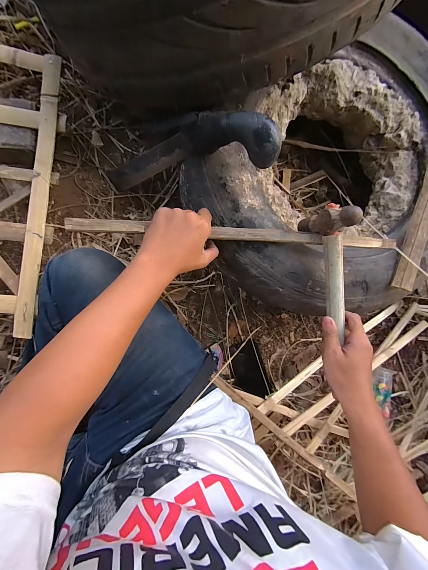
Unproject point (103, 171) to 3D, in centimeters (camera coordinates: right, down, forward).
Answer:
(-24.4, -25.0, 51.9)

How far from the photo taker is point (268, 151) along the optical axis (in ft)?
0.93

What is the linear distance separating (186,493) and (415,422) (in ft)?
2.13

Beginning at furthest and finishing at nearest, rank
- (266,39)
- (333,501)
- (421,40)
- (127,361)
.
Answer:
(333,501) > (421,40) > (127,361) > (266,39)

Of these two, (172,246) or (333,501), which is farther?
(333,501)

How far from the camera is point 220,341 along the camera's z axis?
566mm

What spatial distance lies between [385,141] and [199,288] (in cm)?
48.7

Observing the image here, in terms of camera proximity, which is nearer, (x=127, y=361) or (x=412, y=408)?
(x=127, y=361)

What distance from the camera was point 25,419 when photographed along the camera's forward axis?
0.18 metres

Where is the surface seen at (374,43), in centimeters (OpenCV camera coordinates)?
(29.8, -44.7, 43.5)

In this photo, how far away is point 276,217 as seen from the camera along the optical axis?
1.301ft

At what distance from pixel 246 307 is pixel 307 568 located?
1.409 ft

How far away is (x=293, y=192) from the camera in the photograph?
59.0cm

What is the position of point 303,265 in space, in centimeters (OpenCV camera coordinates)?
(14.3, -3.2, 37.6)

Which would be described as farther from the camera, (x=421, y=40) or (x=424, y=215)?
(x=421, y=40)

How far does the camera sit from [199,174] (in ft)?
1.20

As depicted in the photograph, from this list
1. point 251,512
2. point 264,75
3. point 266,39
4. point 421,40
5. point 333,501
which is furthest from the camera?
point 333,501

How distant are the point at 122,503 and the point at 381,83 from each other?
0.80m

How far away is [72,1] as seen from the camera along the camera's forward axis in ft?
0.93

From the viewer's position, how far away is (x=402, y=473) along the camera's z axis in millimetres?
295

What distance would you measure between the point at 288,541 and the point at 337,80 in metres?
0.68

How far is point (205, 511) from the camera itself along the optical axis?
24.7 centimetres

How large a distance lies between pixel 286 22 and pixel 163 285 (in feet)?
1.07
